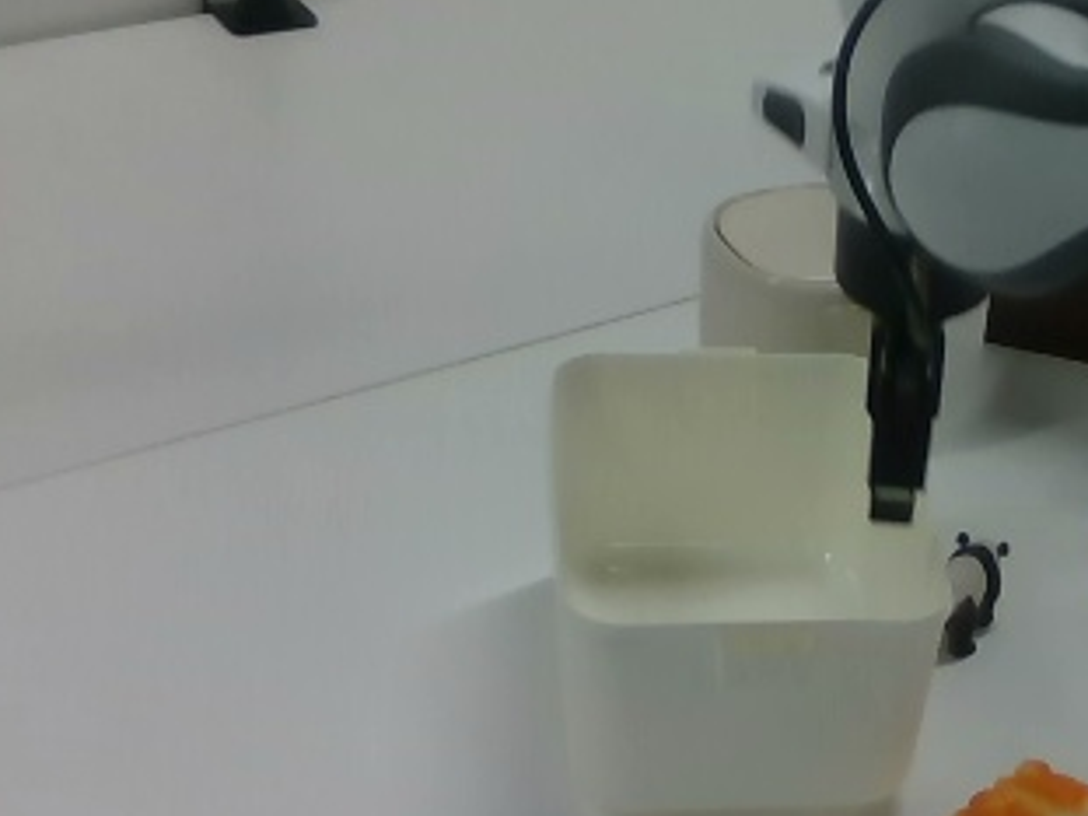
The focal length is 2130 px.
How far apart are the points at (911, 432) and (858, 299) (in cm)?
6.4
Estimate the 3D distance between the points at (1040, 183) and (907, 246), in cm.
19.1
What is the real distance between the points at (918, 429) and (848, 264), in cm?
8.0
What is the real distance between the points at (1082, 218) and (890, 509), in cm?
29.0
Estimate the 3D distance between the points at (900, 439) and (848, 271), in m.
0.08
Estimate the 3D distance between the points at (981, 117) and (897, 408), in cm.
22.7
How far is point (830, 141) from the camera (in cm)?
92.4
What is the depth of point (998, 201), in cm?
75.1
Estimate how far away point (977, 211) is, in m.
0.76
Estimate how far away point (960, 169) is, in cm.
75.2
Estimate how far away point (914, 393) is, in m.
0.94
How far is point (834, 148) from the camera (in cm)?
91.8
